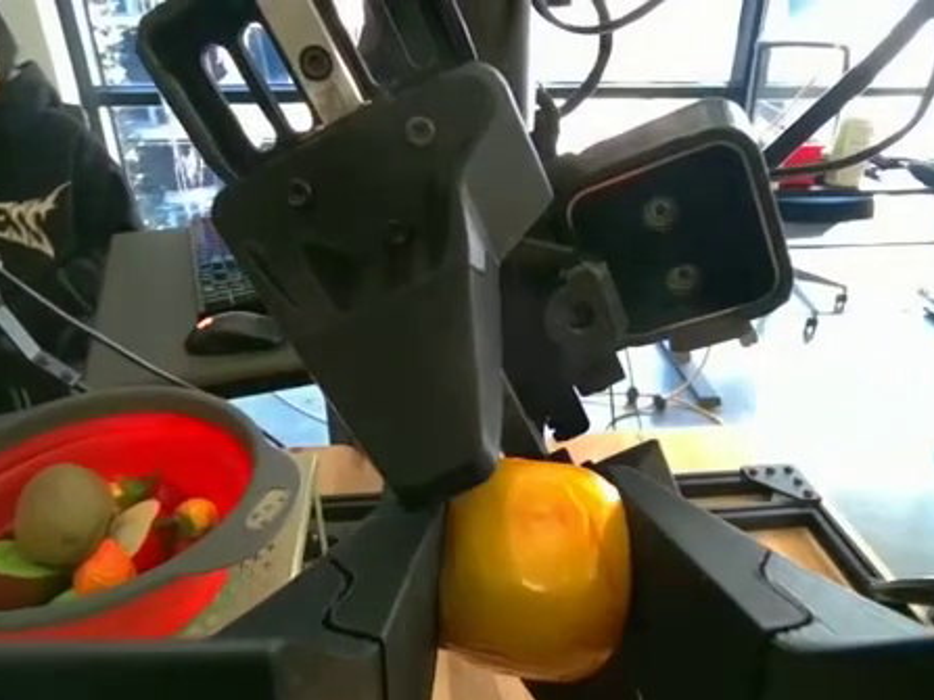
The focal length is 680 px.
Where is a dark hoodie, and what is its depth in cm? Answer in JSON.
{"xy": [76, 184], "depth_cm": 134.2}
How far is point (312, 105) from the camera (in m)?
0.126
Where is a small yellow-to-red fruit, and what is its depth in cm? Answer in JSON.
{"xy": [540, 554], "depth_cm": 8.1}
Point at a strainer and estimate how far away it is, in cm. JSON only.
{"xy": [258, 502], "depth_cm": 36.2}
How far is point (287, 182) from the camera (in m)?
0.121
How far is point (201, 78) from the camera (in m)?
0.131
